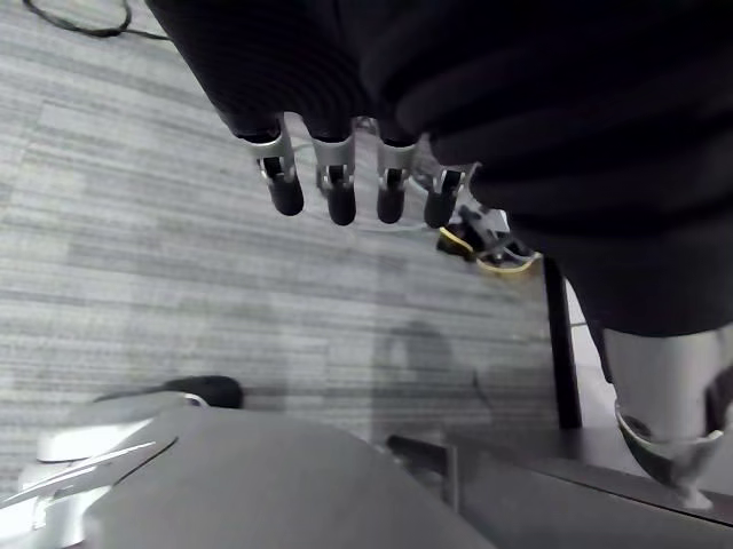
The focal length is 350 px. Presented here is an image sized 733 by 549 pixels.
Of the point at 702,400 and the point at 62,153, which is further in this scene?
the point at 62,153

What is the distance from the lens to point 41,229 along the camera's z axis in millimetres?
500

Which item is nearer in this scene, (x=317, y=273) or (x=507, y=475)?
(x=507, y=475)

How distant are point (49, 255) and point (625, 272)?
2.230 feet

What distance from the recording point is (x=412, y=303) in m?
0.730

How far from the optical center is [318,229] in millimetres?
681

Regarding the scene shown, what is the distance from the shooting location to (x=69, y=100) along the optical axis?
553 mm

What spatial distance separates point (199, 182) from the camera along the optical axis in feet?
2.005

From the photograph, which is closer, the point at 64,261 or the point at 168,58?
the point at 64,261

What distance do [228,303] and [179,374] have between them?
0.130 meters

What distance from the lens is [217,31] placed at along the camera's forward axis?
0.063 meters

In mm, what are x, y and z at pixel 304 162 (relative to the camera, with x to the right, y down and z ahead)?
(-150, -250, 700)

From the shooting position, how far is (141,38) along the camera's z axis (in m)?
0.624

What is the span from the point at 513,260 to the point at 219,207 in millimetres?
658

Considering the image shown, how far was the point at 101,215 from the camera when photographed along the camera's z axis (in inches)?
21.14

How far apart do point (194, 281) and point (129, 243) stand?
111 mm

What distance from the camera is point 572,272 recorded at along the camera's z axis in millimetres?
71

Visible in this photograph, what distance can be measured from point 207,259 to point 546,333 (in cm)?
78.9

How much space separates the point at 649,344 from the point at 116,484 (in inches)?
11.22

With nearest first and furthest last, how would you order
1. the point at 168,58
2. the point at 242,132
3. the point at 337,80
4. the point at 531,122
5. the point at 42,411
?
the point at 531,122
the point at 337,80
the point at 242,132
the point at 42,411
the point at 168,58

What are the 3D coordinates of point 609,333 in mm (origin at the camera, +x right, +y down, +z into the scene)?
(55, 11, 81)

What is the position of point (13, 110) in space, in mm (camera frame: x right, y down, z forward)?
(-557, -268, 511)

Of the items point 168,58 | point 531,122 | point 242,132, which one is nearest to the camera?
point 531,122
